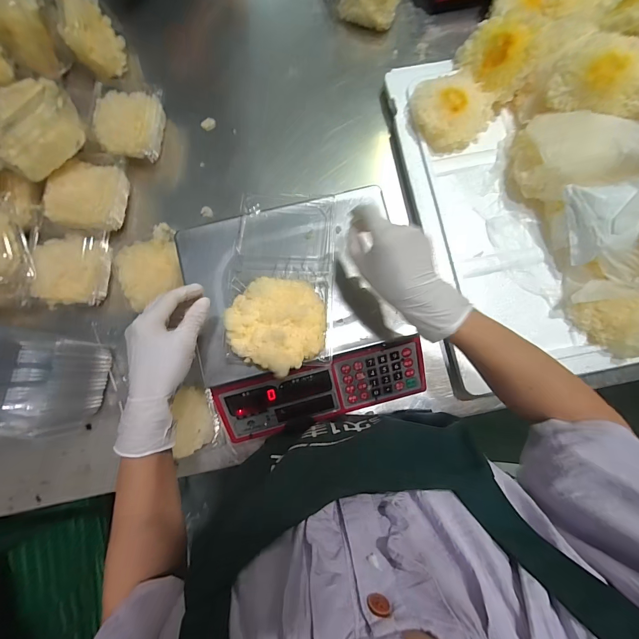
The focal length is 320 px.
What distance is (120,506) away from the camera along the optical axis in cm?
31.1

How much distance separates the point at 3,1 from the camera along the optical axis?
491mm

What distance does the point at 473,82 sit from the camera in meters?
0.530

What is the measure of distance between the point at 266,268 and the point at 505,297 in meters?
0.381

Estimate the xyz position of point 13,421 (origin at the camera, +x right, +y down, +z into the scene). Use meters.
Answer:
(-0.432, 0.145, 0.457)

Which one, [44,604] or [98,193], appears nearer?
[98,193]

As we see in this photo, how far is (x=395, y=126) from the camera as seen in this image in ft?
1.835

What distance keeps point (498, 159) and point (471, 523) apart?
55.2 cm

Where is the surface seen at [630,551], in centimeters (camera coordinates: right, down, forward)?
(18.7, 14.0, 19.5)

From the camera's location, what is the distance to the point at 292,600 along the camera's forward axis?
188 millimetres

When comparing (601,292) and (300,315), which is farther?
(601,292)

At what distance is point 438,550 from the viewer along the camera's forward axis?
0.672 ft

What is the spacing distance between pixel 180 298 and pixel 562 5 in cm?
80.5

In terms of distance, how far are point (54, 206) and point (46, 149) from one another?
0.261 feet

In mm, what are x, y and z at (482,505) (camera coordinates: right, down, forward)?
(113, 130, 225)

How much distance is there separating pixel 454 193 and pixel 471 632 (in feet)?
1.822

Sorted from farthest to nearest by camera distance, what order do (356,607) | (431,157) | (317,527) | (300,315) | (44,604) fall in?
(44,604) > (431,157) > (300,315) > (317,527) > (356,607)

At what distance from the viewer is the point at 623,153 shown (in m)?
0.434

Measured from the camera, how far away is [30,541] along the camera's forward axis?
643mm

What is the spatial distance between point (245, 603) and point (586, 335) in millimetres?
566

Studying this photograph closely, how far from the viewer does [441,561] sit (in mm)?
198

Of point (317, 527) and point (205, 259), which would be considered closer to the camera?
point (317, 527)

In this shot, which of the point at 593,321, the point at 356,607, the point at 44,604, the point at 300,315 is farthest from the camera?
the point at 44,604
